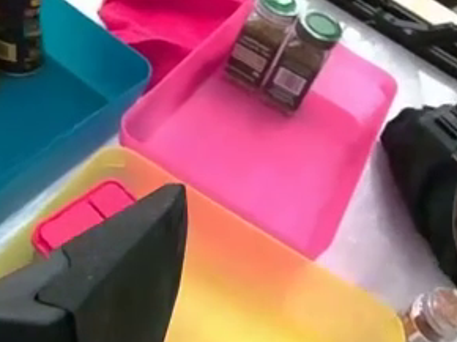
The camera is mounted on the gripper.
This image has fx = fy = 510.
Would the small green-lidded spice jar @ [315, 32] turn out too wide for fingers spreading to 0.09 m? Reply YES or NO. NO
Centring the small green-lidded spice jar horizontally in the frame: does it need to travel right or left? left
